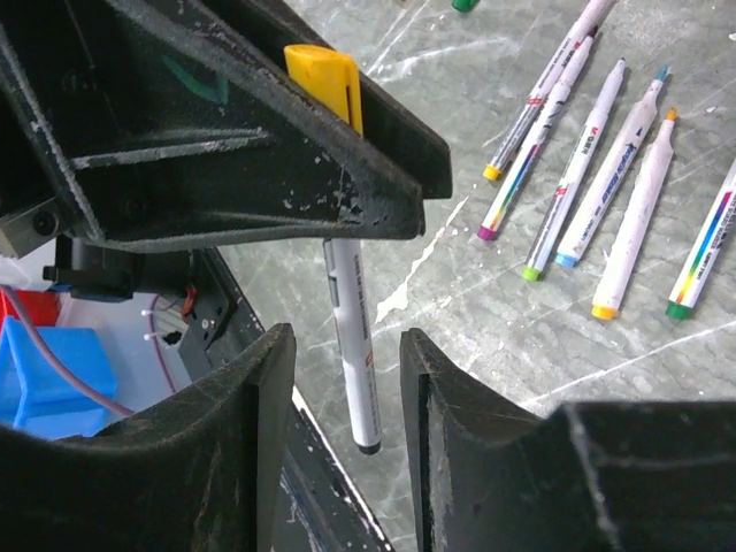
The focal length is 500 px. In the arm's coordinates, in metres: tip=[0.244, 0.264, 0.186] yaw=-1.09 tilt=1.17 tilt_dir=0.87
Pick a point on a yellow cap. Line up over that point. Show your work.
Yellow cap: pixel (604, 313)
Where the gripper would land: (571, 340)
Offset right in the image ~ 0.022 m
Offset up in the image ~ 0.013 m
Image right, in the arm's axes = (cos(yaw), sin(yaw)) = (cos(-1.09), sin(-1.09)) = (0.462, -0.887)
Image up, in the arm's axes = (-sin(yaw), cos(yaw)) = (0.887, 0.462)
Move = offset right * image right + offset up * image up = 0.022 * (0.462, -0.887) + 0.013 * (0.887, 0.462) = (0.022, -0.014) m
New position = tip + move = (0.244, 0.264) + (0.022, -0.014) = (0.266, 0.250) m
Distance to move = sqrt(0.022**2 + (-0.014)**2) = 0.026 m
Lined up already (within 0.02 m)? 0.026 >= 0.02, so no
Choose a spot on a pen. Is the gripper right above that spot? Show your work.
Pen: pixel (564, 196)
Where the gripper would land: (571, 340)
Offset right in the image ~ 0.005 m
Offset up in the image ~ 0.080 m
Image right, in the arm's axes = (cos(yaw), sin(yaw)) = (cos(-1.09), sin(-1.09)) = (0.462, -0.887)
Image up, in the arm's axes = (-sin(yaw), cos(yaw)) = (0.887, 0.462)
Move = offset right * image right + offset up * image up = 0.005 * (0.462, -0.887) + 0.080 * (0.887, 0.462) = (0.073, 0.033) m
New position = tip + move = (0.244, 0.264) + (0.073, 0.033) = (0.317, 0.297) m
Distance to move = sqrt(0.073**2 + 0.033**2) = 0.080 m
Lined up (within 0.02 m)? 0.080 >= 0.02, so no
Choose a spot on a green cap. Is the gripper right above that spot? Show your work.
Green cap: pixel (679, 311)
Where the gripper would land: (571, 340)
Offset right in the image ~ 0.055 m
Offset up in the image ~ 0.013 m
Image right, in the arm's axes = (cos(yaw), sin(yaw)) = (cos(-1.09), sin(-1.09)) = (0.462, -0.887)
Image up, in the arm's axes = (-sin(yaw), cos(yaw)) = (0.887, 0.462)
Move = offset right * image right + offset up * image up = 0.055 * (0.462, -0.887) + 0.013 * (0.887, 0.462) = (0.037, -0.043) m
New position = tip + move = (0.244, 0.264) + (0.037, -0.043) = (0.281, 0.221) m
Distance to move = sqrt(0.037**2 + (-0.043)**2) = 0.057 m
Lined up (within 0.02 m)? 0.057 >= 0.02, so no
